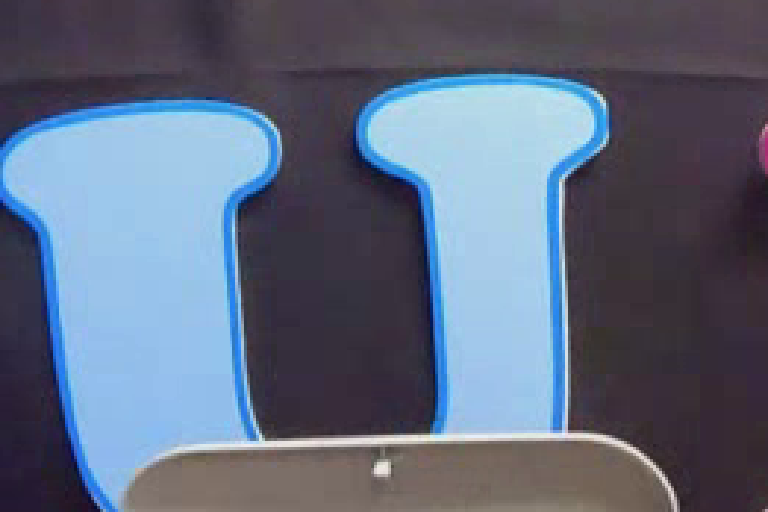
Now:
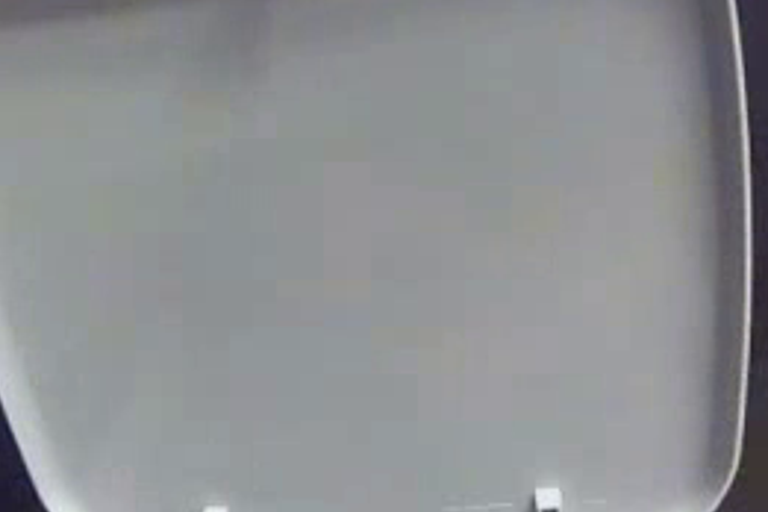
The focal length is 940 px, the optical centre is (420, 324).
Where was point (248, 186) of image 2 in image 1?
out of view
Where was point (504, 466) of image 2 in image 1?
out of view
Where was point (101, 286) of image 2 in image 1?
out of view
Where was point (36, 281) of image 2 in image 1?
out of view
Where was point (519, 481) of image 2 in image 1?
out of view
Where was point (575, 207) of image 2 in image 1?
out of view
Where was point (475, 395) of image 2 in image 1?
out of view
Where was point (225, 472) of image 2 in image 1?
out of view
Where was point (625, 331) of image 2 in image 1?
out of view
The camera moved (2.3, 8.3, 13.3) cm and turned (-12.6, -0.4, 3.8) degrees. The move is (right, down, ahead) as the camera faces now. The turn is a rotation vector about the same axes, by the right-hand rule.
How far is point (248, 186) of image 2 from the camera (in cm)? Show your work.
Same point in image 1: out of view, so can't triangulate
Depth ~ 20.9 cm
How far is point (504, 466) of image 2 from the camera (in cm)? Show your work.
Same point in image 1: out of view, so can't triangulate
Depth ~ 24.5 cm
